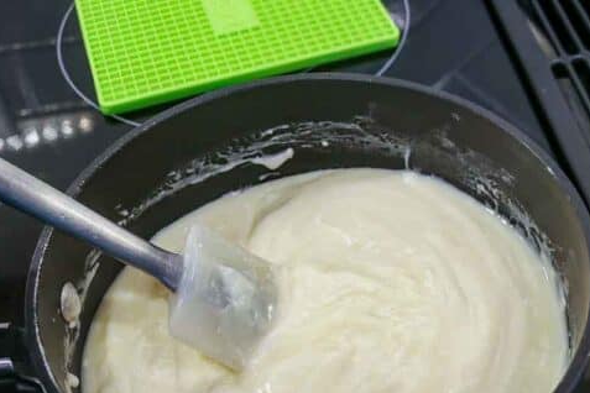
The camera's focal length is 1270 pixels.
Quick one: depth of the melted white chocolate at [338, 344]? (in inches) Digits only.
20.8
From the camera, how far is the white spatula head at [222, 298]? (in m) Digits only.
0.508
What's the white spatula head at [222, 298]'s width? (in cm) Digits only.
5.8
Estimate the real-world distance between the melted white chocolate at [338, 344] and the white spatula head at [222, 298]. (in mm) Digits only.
54
